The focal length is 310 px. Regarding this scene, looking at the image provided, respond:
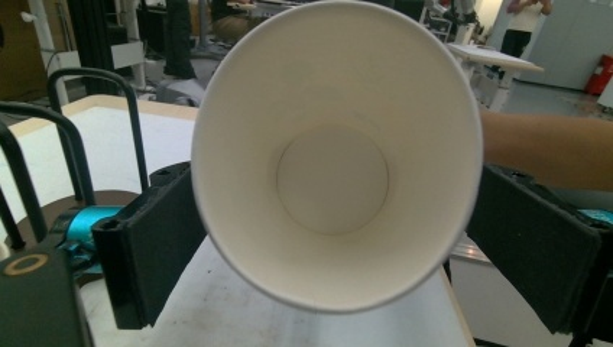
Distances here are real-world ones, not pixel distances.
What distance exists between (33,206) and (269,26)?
0.166m

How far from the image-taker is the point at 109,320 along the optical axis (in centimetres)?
20.4

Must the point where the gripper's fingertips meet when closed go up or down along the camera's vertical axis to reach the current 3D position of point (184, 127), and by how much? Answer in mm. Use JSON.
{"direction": "up", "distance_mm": 79}

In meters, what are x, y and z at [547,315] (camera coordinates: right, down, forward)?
(0.056, 0.033, 0.073)

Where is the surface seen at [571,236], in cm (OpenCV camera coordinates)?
(5.7, 1.4, 6.7)

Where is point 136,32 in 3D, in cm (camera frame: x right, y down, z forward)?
(-118.5, -98.4, 217.0)

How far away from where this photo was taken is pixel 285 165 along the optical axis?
14.4 centimetres

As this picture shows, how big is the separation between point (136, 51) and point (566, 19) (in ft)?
17.229

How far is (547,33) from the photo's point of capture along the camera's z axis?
430.5 cm

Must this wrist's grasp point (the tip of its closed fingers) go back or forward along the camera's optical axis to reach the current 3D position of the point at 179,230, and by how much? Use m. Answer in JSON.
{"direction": "back", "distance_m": 0.029}

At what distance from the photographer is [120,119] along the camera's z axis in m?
0.488

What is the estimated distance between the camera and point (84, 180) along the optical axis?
0.646 ft

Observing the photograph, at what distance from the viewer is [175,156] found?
0.409 metres

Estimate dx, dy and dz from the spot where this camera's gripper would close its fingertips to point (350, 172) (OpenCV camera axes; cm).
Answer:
(1.0, -0.8, 2.8)

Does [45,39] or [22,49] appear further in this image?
[22,49]

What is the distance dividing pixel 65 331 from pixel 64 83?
7.310 ft

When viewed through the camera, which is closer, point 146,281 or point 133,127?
point 146,281

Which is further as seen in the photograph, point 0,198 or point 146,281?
point 0,198

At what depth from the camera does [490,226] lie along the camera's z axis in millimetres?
91

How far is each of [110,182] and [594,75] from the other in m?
6.125

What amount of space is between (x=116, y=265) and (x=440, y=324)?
0.242 metres

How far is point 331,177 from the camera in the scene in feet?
0.468

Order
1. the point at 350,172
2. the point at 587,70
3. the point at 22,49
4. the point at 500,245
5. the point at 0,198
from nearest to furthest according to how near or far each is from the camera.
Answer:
1. the point at 500,245
2. the point at 350,172
3. the point at 0,198
4. the point at 22,49
5. the point at 587,70

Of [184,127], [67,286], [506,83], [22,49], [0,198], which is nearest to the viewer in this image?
[67,286]

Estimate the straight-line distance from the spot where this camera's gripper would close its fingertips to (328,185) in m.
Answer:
0.029

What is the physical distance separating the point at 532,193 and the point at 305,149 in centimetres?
8.8

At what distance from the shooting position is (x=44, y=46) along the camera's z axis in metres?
1.671
